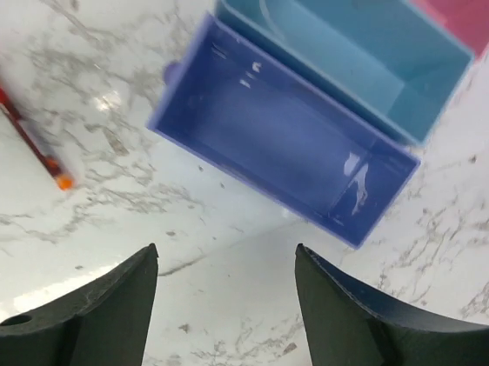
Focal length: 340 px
left or right to line up w/ the pink bin seen at (473, 21)?
Answer: Right.
Is the end blue bin seen at (237, 109) still farther away than 10 cm along the line the tool tip is pointing?
Answer: Yep.
How far do the fingertips need to slide left or right to match up with the end blue bin seen at (237, 109), in cm?
Answer: 1.0 cm right.
What advance is still needed to bring the fingertips level with the pink bin seen at (473, 21), in cm?
Answer: Approximately 20.2 cm.
